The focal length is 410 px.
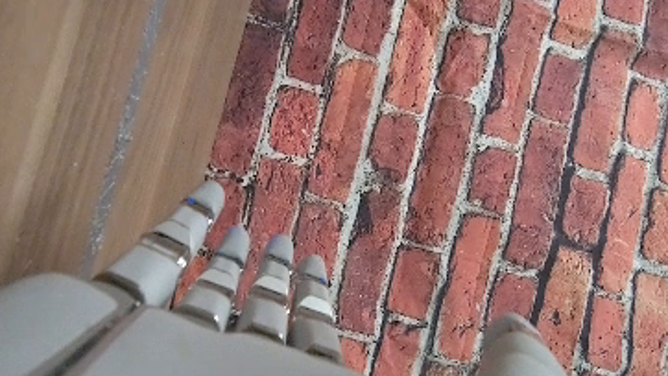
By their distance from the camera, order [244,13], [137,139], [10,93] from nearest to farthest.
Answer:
1. [10,93]
2. [137,139]
3. [244,13]

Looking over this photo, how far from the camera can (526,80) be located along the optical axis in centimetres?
58.6

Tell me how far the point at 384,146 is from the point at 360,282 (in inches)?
6.72

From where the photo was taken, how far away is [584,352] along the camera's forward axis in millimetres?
552

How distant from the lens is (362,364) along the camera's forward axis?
524 mm

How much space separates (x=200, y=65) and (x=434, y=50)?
1.076 ft

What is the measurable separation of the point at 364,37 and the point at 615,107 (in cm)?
36.2

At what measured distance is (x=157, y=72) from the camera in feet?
0.95

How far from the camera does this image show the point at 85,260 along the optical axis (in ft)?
0.78

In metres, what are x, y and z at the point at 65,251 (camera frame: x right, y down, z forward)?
(-0.144, 0.032, 0.213)

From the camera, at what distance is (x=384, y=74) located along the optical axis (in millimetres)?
566

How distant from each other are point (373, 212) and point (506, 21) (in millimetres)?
302

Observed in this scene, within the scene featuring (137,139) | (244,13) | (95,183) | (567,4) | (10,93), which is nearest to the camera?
(10,93)

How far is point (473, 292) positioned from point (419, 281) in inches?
2.90

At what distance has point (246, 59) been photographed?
1.767 feet

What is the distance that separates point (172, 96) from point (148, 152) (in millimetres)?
51

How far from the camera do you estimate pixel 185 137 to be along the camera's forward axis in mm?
388

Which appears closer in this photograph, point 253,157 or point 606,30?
point 253,157

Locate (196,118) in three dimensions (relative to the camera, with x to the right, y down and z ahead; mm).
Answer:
(-137, -62, 410)

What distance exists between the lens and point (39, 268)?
0.19m

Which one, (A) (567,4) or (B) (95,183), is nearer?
(B) (95,183)

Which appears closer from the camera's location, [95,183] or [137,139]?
[95,183]

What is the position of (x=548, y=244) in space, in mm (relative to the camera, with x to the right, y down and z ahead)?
(290, 73, 563)
